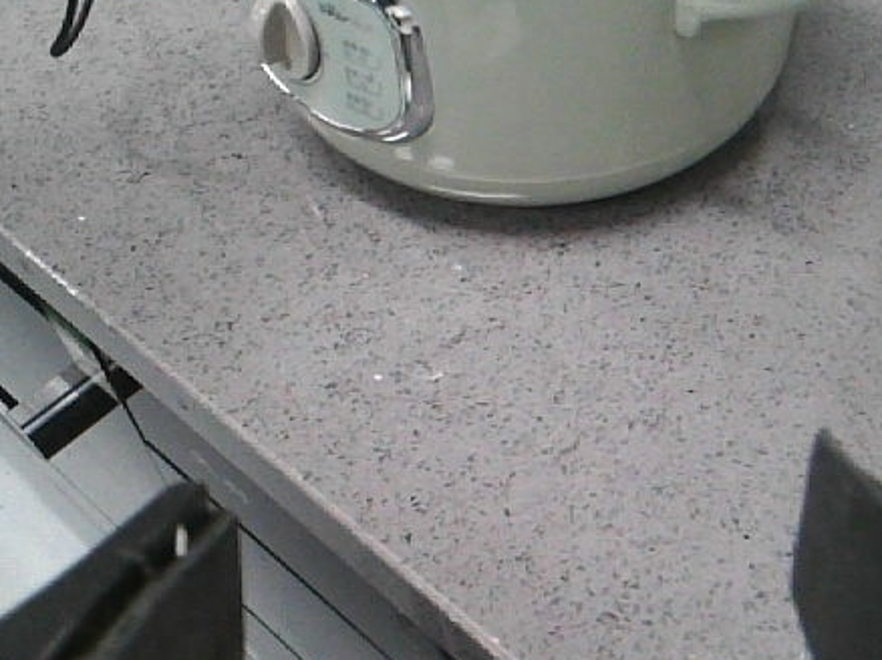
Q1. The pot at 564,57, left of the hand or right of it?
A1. From what I can see, right.

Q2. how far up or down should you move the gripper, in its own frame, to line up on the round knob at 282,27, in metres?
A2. Shift 0.026 metres up.

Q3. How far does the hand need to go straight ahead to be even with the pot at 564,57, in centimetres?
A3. 26.0 centimetres or so.

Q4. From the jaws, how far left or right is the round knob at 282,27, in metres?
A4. 0.085 metres left or so.

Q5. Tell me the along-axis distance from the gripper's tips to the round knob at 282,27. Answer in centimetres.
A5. Roughly 28.8 centimetres.

